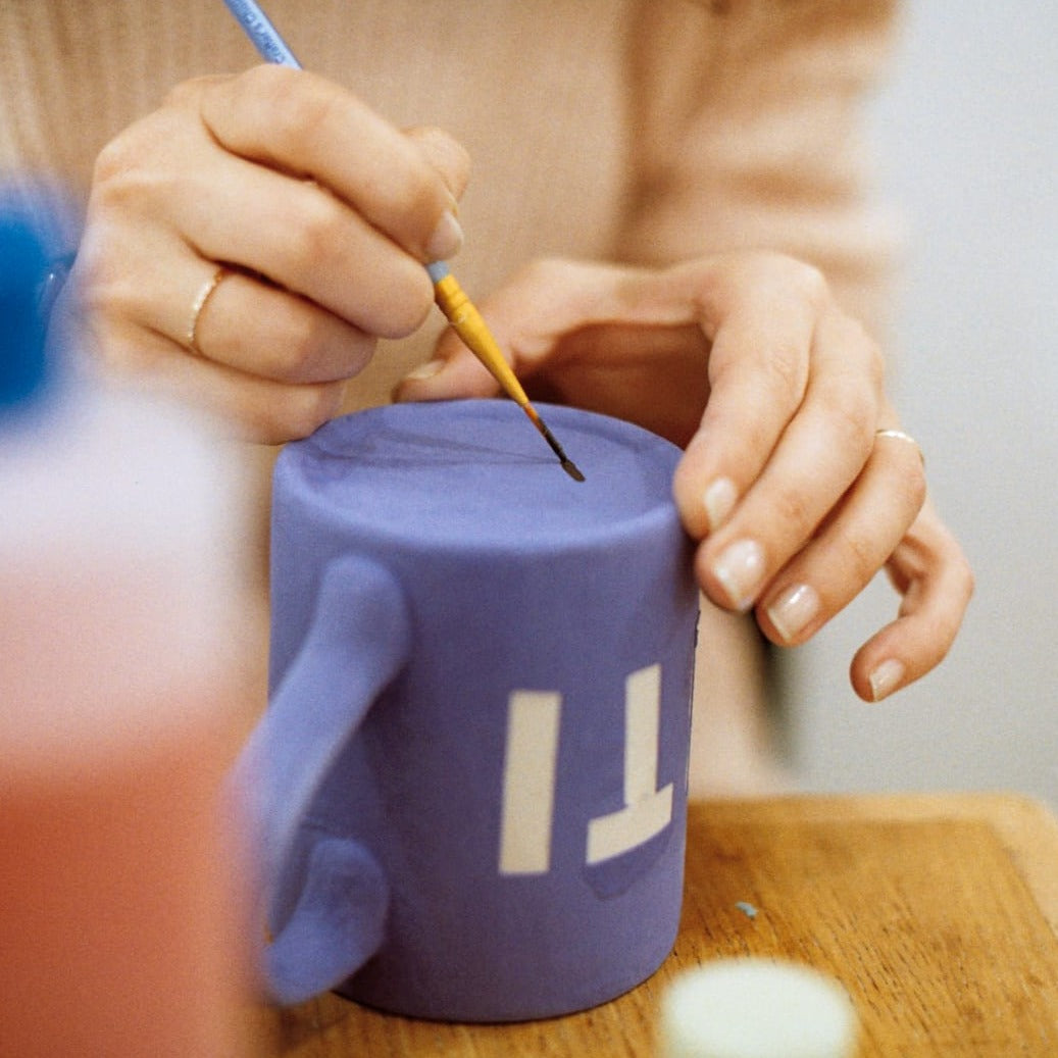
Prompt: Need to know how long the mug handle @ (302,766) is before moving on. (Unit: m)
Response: I'd guess 0.078 m.

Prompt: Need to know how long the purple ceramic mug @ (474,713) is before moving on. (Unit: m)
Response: I'd guess 0.113 m.

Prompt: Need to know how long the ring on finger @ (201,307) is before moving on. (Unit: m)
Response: I'd guess 0.019 m.

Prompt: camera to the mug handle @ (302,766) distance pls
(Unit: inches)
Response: Estimated at 14.0 in.

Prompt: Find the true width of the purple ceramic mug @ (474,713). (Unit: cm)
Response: Approximately 7.6 cm.

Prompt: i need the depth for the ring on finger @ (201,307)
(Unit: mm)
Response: Maybe 434 mm.

